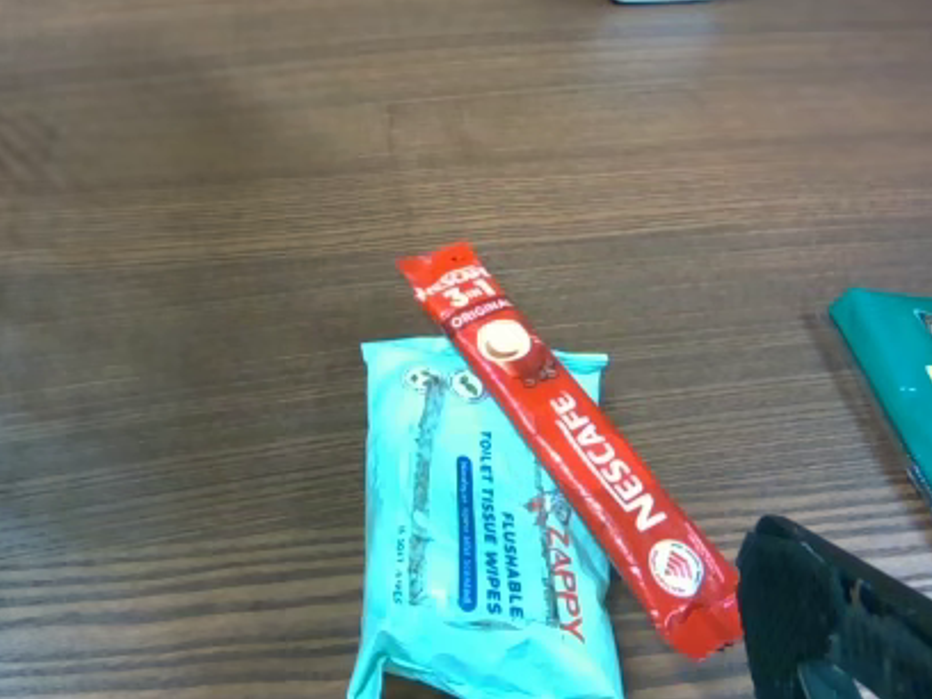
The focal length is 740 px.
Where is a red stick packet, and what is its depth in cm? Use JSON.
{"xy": [681, 579], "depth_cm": 19.8}
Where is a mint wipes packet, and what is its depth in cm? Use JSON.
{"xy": [487, 627], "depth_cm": 18.8}
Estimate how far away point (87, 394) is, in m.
0.268
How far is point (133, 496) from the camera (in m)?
0.244
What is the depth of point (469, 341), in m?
0.246
